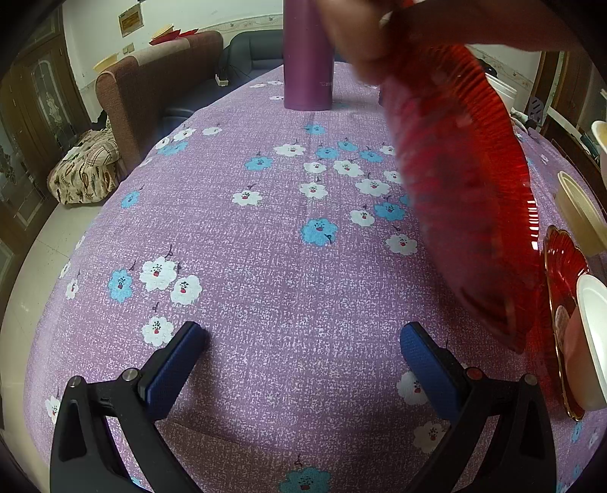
3D distance between the spot at [394, 399] and the spot at [248, 372]: 72 mm
3D distance between the spot at [323, 361] and the spot at [313, 368]: 5 mm
3D distance between the spot at [208, 99] and the spot at [326, 397]: 1352 mm
the spot at [208, 99] vs the spot at [323, 361] closest: the spot at [323, 361]
measured depth of the spot at [126, 243]: 135 mm
